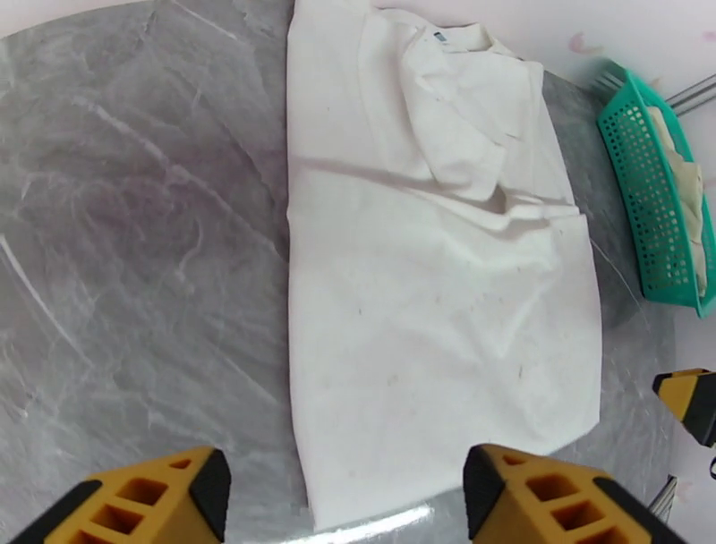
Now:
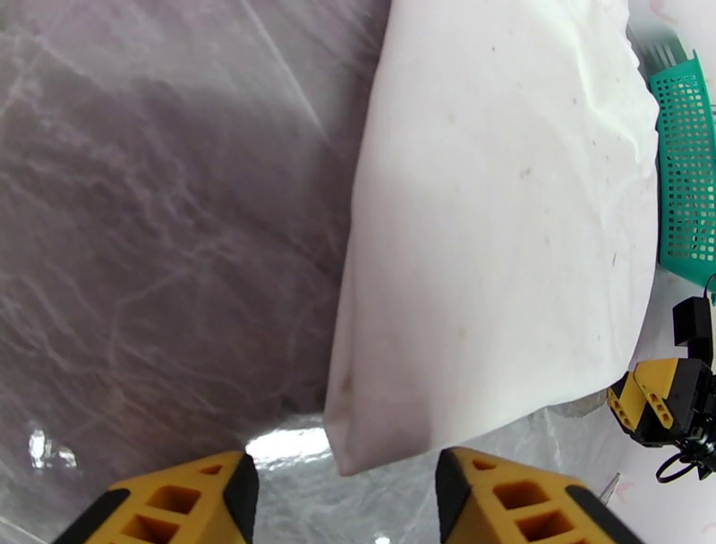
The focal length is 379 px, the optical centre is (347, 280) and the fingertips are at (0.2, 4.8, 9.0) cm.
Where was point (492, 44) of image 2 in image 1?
[358, 307]
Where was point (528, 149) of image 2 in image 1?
[396, 361]
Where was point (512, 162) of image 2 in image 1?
[383, 381]
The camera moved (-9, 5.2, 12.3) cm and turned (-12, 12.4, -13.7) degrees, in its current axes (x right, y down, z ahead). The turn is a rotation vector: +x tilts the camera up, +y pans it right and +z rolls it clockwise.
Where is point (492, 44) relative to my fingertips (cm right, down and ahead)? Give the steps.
In image 1: (358, 307)
Lens distortion: too large to triangulate
Depth by eye ~ 10.4 cm
Right of the camera ~ 5.1 cm
Down from the camera ~ -8.3 cm
Offset = (right, down, depth) - fingertips = (5.1, -8.3, 10.4) - (0.2, 4.8, 9.0) = (4.9, -13.1, 1.4) cm
Would the fingertips close on that exact spot? no
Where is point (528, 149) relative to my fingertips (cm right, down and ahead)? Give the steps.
In image 1: (396, 361)
Lens distortion: too large to triangulate
Depth by eye ~ 11.4 cm
Right of the camera ~ 6.3 cm
Down from the camera ~ -4.5 cm
Offset = (right, down, depth) - fingertips = (6.3, -4.5, 11.4) - (0.2, 4.8, 9.0) = (6.1, -9.3, 2.4) cm
Would the fingertips close on that exact spot? no
